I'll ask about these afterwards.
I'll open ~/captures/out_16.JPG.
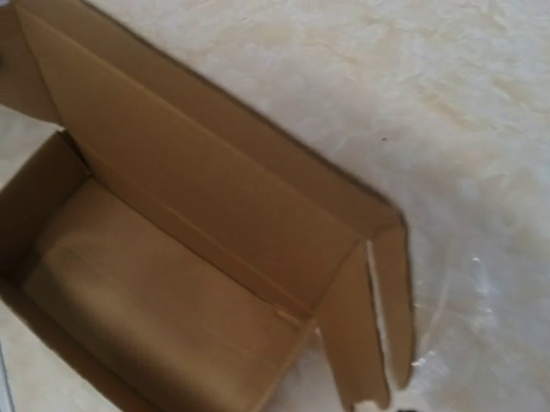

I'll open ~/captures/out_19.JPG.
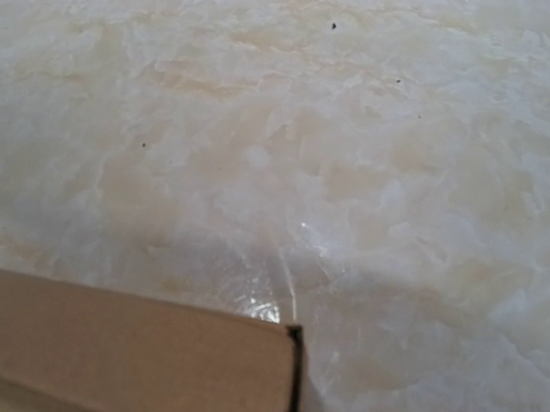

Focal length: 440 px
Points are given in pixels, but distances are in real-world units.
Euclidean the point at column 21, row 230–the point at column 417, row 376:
0.226 meters
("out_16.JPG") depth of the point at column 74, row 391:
0.258 meters
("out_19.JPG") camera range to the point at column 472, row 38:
0.279 meters
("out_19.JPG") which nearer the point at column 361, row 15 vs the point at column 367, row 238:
the point at column 367, row 238
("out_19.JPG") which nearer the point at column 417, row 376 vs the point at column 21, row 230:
the point at column 417, row 376
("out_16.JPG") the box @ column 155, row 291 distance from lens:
0.252 meters
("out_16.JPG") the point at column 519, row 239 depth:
0.239 meters
